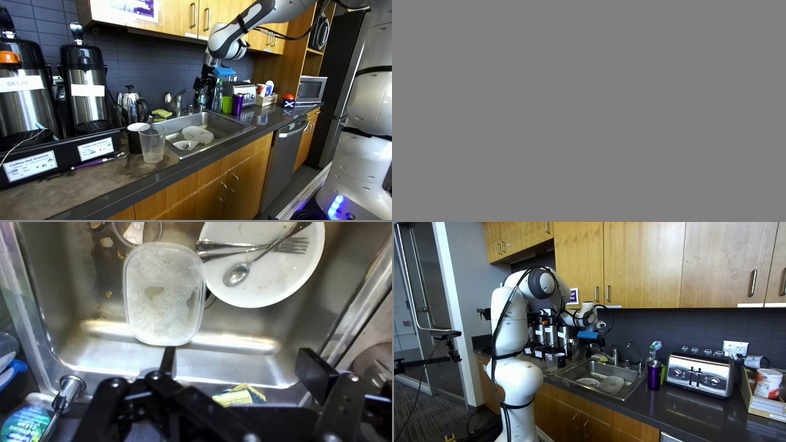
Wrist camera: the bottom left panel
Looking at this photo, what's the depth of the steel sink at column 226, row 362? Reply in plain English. It's about 48.7 cm away.
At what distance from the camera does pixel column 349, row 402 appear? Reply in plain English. It's about 9.0 cm away.
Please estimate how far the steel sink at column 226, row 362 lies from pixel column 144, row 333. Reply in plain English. It's about 18.5 cm.
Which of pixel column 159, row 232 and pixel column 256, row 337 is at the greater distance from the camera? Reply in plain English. Pixel column 256, row 337 is the farther one.
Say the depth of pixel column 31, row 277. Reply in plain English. Somewhere near 32.3 cm.
